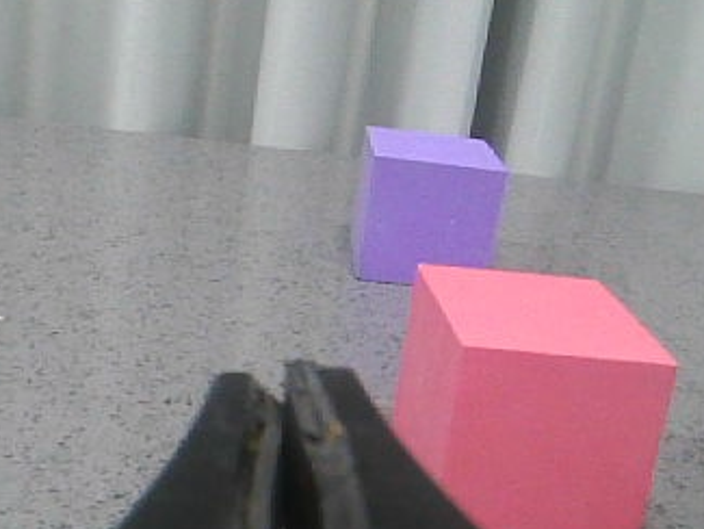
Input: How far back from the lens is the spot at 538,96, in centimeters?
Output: Approximately 72.5 cm.
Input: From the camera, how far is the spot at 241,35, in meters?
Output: Somewhere near 0.716 m.
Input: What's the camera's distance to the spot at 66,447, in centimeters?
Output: The camera is 32.2 cm from the spot at 66,447.
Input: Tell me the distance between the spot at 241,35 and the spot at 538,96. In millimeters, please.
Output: Roughly 206 mm in a straight line.
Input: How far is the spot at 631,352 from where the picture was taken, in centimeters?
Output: Close to 29.7 cm.
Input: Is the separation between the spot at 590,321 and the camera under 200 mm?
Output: Nope.
